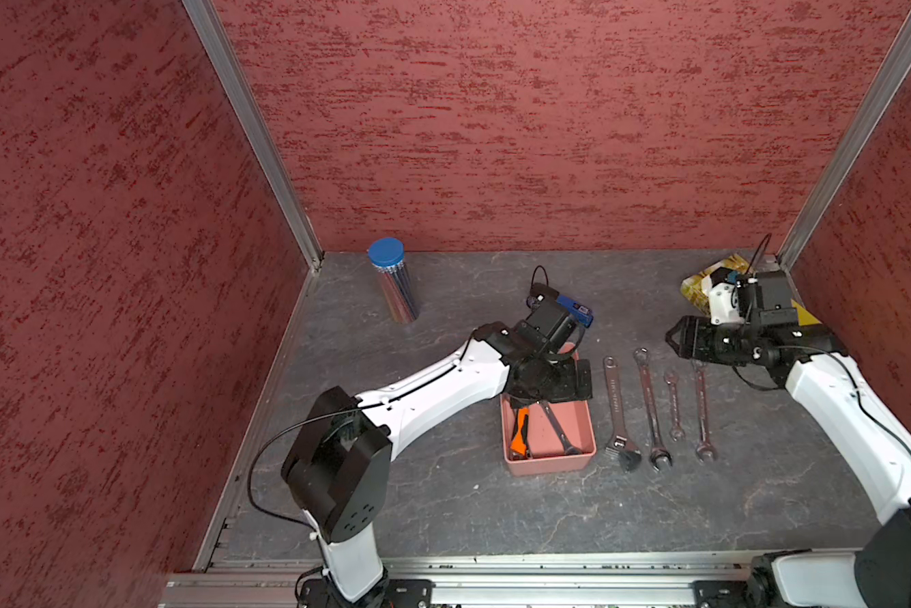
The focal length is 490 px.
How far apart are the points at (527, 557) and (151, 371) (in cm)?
64.9
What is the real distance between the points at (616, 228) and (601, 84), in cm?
36.9
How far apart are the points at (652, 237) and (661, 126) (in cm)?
30.5
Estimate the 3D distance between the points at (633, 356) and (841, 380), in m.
0.54
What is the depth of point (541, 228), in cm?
121.3
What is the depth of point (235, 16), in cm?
84.0
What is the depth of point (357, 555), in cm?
58.4
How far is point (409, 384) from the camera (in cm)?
52.8
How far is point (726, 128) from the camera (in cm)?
100.5
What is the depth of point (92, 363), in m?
0.64
